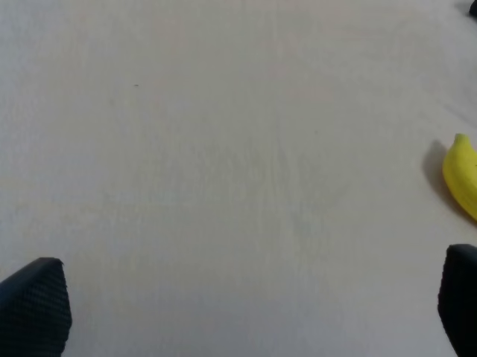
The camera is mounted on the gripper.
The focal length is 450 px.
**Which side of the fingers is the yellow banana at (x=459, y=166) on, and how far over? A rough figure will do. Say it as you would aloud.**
Right by one hundred eighty-two millimetres.

